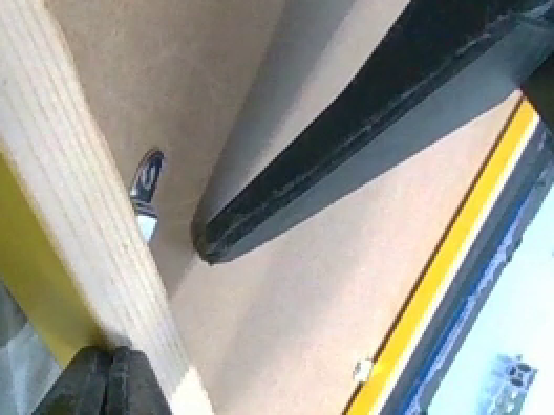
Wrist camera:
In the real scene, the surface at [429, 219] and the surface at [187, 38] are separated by 211 mm, point to point.
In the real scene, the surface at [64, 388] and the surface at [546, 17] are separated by 96 mm, point to point.
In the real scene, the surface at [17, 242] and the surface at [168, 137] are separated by 45 mm, point to point.
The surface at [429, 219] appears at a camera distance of 349 mm.
